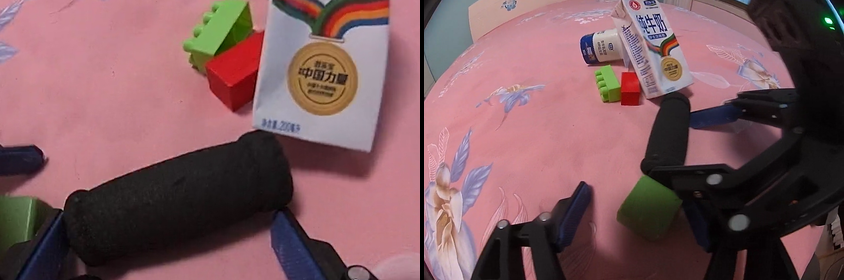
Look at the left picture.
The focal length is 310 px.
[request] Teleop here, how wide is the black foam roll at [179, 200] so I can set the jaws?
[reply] 3.0 cm.
